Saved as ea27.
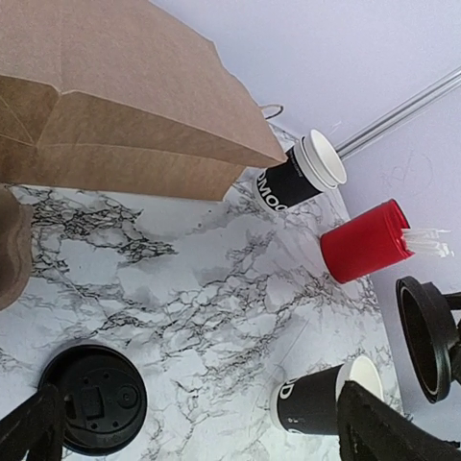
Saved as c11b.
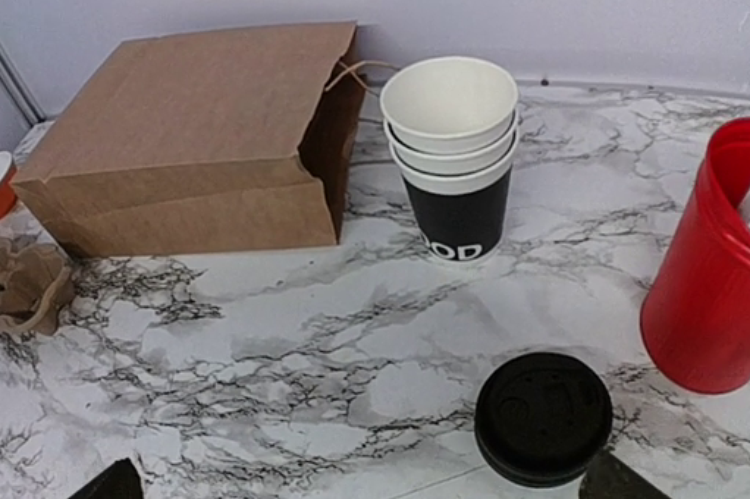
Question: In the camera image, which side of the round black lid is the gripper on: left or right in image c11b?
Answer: left

